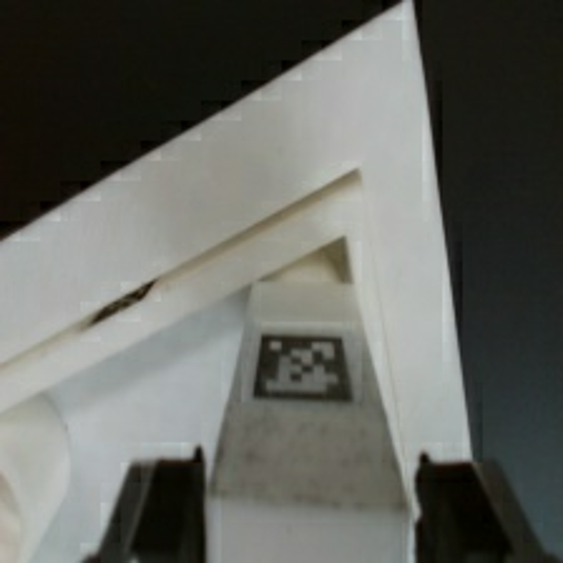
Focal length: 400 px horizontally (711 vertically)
Q: Please report the distance between the lens and the white panel at (227, 240). Measure in inches. Number only.
A: 4.5
Q: How far into the scene is point (511, 426), counting from the camera? Measure in inches. Number only.
A: 5.9
Q: Are the camera and point (330, 260) more than 10 inches apart? Answer yes or no.
A: No
Q: Tell me the distance between the camera and point (463, 431). Measure in inches. Number only.
A: 4.8
Q: Give me the depth of point (61, 99). Measure in inches. Number only.
A: 5.5
Q: Find the distance between point (463, 431) and point (18, 300). Measure in inches. Number only.
A: 5.4
Q: Tell me the distance between the camera and point (18, 300). Measure in inches. Number only.
A: 4.8
Q: distance from camera to point (315, 272)? Measure in inches. Number only.
A: 4.9
